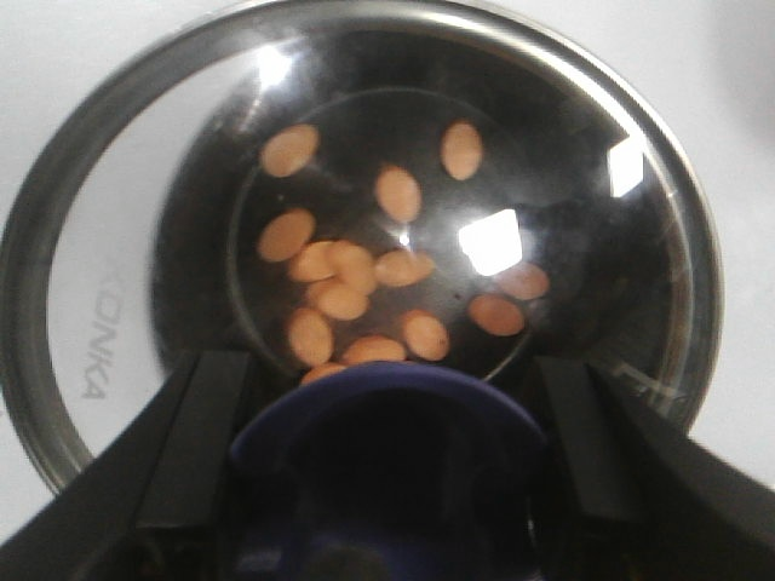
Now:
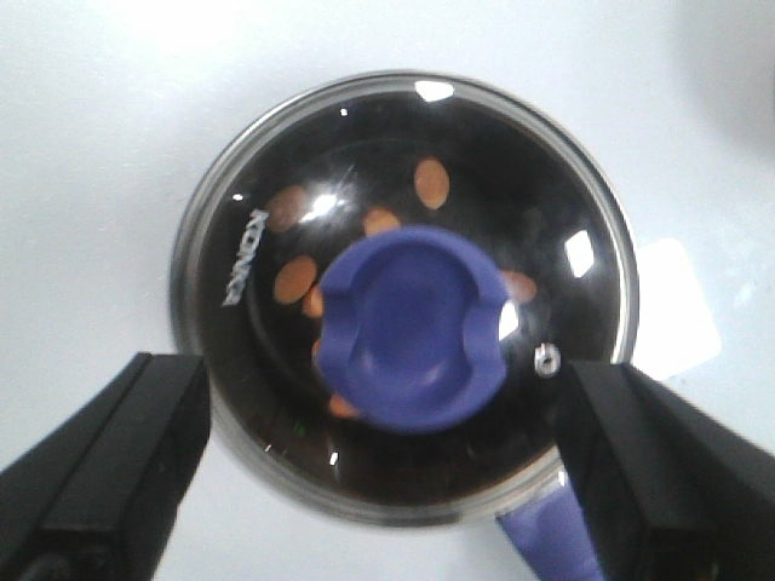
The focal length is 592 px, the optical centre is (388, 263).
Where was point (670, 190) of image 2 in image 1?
hidden
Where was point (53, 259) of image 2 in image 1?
out of view
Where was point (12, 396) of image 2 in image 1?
out of view
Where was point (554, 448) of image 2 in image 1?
hidden
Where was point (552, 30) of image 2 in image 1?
out of view
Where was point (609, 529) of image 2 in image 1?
on the gripper
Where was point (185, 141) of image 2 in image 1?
hidden
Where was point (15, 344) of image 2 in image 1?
out of view
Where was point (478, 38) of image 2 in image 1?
out of view
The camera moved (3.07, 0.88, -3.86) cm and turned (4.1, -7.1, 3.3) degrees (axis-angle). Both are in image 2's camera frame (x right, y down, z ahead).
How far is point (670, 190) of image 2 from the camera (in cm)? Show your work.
Match in image 1: hidden, so can't triangulate
Depth ≈ 30.9 cm
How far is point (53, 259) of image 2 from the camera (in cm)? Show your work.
Match in image 1: out of view, so can't triangulate
Depth ≈ 30.8 cm
